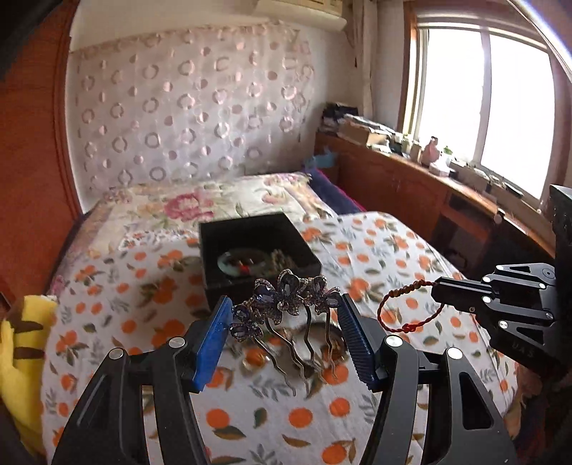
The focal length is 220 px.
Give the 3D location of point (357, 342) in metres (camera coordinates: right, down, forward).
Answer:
(0.030, 0.041, 0.081)

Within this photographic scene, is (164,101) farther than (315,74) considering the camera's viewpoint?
No

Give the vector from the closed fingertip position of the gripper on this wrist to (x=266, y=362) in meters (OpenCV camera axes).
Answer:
(-0.018, 0.082, 0.065)

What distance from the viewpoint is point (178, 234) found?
819 mm

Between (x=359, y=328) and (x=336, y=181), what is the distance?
2002 millimetres

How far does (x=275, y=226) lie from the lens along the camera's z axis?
0.327m

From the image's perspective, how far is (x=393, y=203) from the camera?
142.8cm

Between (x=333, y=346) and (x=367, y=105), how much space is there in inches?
86.94

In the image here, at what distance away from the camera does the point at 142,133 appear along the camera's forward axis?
1.431 metres

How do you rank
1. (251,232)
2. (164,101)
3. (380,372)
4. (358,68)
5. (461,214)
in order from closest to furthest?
(380,372) → (251,232) → (461,214) → (164,101) → (358,68)

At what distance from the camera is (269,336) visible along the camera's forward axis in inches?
8.69

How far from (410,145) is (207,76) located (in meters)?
1.797

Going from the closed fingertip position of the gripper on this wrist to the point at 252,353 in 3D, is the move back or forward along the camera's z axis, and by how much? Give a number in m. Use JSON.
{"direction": "forward", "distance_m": 0.071}

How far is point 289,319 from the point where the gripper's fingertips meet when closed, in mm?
122

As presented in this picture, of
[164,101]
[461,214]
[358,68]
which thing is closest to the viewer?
[461,214]

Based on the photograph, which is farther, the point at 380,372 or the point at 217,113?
the point at 217,113

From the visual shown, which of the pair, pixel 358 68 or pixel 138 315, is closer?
pixel 138 315

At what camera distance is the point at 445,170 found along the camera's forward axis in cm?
111.0

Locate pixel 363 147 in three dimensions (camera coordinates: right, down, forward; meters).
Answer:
(0.621, -0.768, 1.565)

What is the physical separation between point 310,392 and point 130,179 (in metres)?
2.158

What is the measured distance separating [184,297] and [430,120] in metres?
2.125

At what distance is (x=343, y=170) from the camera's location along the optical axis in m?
1.849

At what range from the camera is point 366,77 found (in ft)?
5.092

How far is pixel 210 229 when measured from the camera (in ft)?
0.966

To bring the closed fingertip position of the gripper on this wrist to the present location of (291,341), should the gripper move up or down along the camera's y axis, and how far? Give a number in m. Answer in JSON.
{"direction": "down", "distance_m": 0.069}

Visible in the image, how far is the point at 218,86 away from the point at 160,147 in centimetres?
74.2

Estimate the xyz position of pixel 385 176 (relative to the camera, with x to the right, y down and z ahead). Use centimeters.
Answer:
(72.9, -49.4, 144.3)
